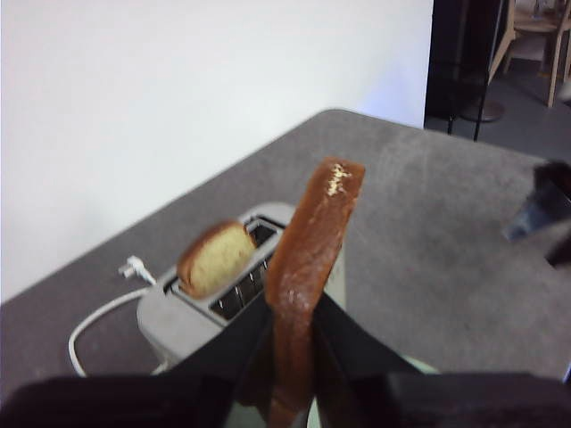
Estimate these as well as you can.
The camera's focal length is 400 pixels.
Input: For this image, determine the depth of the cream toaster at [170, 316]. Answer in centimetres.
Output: about 43.7 centimetres
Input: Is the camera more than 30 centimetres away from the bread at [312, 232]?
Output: no
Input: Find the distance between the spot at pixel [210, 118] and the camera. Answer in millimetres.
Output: about 928 millimetres
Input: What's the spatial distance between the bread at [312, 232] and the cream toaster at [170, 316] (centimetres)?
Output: about 37.0 centimetres
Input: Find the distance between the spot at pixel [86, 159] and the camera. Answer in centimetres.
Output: about 75.0 centimetres
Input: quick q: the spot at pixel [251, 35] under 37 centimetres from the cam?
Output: no
